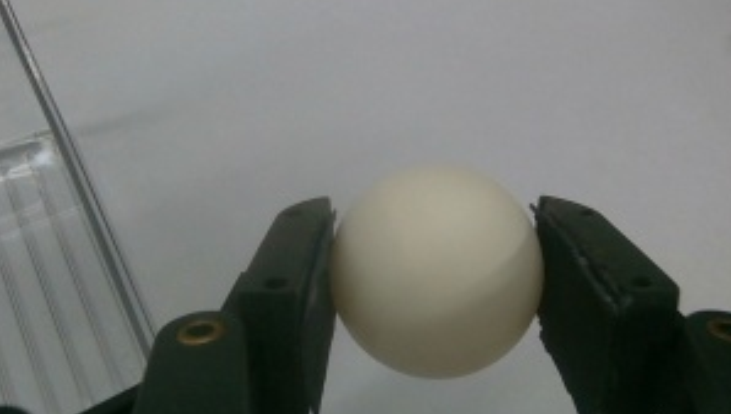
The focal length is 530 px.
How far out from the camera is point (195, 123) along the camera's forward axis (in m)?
0.237

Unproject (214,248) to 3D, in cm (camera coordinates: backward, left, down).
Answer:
(-21.2, 5.9, 1.6)

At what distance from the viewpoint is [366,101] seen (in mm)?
258

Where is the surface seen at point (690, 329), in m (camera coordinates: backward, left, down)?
(-0.066, -0.041, 0.016)

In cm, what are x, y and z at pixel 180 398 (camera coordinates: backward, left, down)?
(-5.8, 2.0, 2.1)

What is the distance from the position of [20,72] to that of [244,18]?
10.2 centimetres

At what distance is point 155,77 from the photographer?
245 millimetres

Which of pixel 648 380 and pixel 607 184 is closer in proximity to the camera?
pixel 648 380

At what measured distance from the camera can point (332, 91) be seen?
0.844 feet

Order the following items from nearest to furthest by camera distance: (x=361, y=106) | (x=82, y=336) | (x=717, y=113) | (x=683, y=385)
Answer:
1. (x=683, y=385)
2. (x=82, y=336)
3. (x=361, y=106)
4. (x=717, y=113)

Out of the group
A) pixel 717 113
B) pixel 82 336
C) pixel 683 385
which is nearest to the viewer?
pixel 683 385

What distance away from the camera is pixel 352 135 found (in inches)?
9.72

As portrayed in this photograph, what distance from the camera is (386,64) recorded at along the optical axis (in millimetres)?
271

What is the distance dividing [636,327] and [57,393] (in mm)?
183

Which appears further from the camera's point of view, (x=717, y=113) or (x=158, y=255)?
(x=717, y=113)

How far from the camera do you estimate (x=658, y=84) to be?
0.297 m

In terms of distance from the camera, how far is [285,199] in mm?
226

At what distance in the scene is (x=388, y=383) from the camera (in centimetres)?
19.7

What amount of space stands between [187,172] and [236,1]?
0.104m

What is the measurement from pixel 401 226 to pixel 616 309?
0.035 meters

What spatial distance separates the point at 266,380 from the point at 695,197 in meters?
0.262

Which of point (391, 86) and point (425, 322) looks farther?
point (391, 86)

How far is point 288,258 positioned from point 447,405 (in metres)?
0.139
